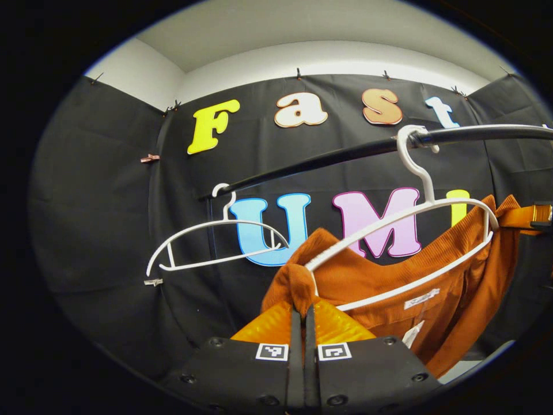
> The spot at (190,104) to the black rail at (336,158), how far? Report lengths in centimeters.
122.3 cm
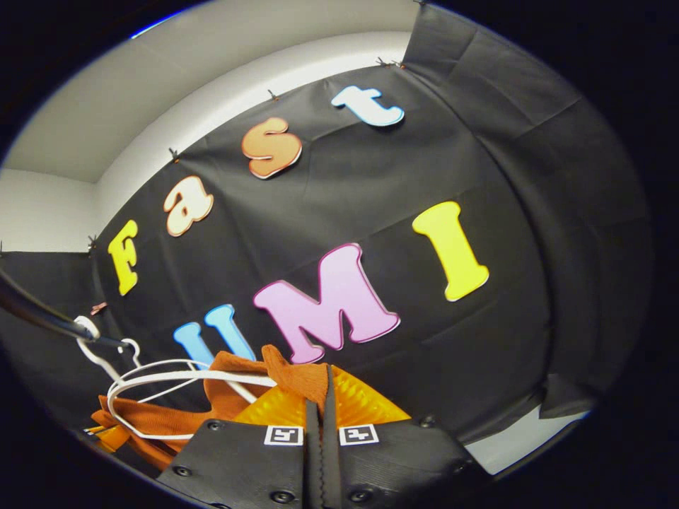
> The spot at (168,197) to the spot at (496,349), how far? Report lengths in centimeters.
126.4 cm
